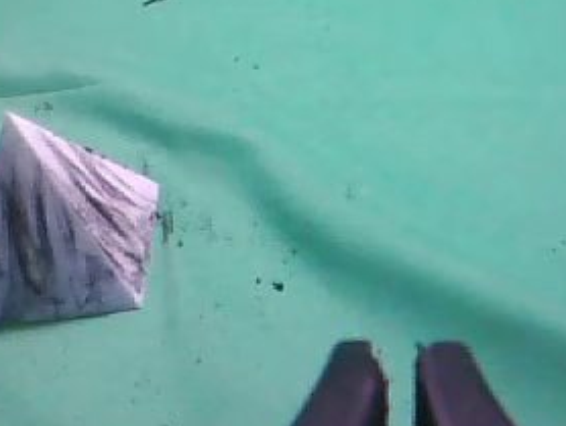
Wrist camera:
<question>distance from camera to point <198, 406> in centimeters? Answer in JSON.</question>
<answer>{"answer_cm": 29.8}</answer>
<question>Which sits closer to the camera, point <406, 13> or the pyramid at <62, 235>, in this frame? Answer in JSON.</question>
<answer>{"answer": "pyramid at <62, 235>"}</answer>
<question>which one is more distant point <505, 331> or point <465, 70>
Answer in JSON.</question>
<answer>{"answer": "point <465, 70>"}</answer>
